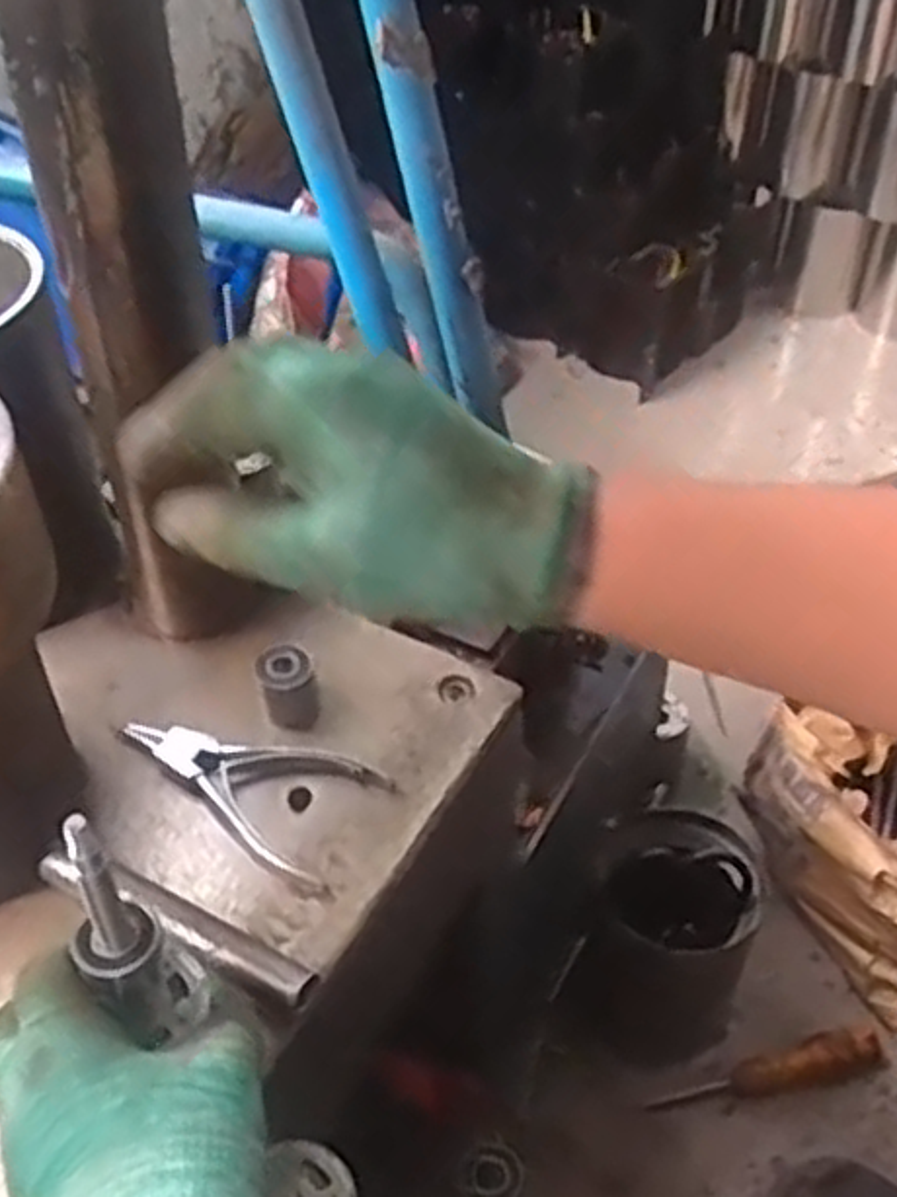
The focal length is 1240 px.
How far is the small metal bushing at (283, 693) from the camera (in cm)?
63.1
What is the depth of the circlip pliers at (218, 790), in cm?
59.7
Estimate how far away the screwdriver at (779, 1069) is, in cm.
93.9
